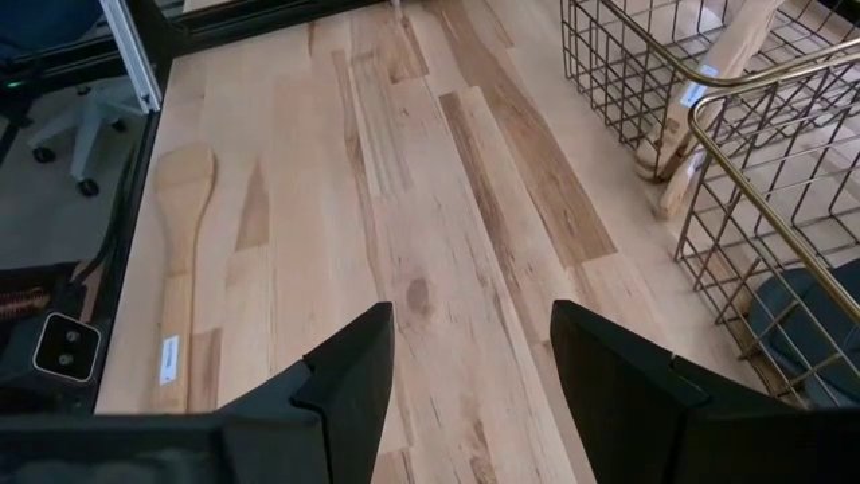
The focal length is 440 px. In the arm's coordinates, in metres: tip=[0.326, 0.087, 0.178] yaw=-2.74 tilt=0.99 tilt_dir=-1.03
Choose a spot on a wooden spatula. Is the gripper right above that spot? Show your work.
Wooden spatula: pixel (186, 166)
Spot straight below the gripper: (520, 450)
Error right in the image ≈ -0.307 m
Error up in the image ≈ 0.268 m
Image right, in the arm's axes = (cos(yaw), sin(yaw)) = (cos(-2.74), sin(-2.74)) = (-0.920, -0.391)
Image up, in the arm's axes = (-sin(yaw), cos(yaw)) = (0.391, -0.920)
Move = error right · image right + error up · image up = -0.307 · (-0.920, -0.391) + 0.268 · (0.391, -0.920) = (0.387, -0.127) m
New position = tip + move = (0.326, 0.087) + (0.387, -0.127) = (0.713, -0.040) m
Distance to move = √(0.387² + (-0.127)²) = 0.407 m
Lined up (within 0.02 m)? 0.407 ≥ 0.02, so no
